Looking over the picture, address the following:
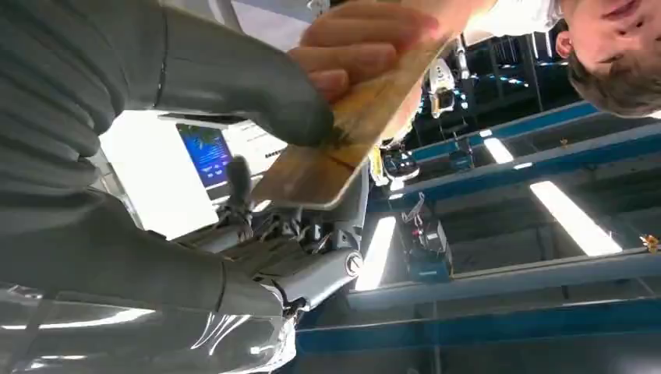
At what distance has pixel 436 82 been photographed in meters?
3.864

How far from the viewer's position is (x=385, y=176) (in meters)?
2.241

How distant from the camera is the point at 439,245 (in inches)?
88.40
